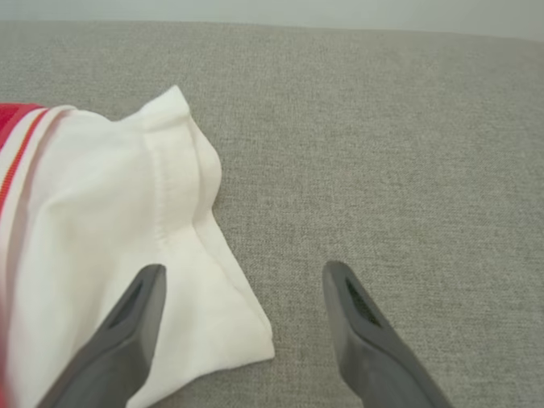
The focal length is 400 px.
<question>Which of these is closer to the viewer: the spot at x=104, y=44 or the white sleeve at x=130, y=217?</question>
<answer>white sleeve at x=130, y=217</answer>
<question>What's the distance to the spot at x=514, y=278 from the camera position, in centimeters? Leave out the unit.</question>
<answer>16</answer>
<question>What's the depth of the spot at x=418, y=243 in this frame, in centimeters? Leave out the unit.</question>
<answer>17</answer>
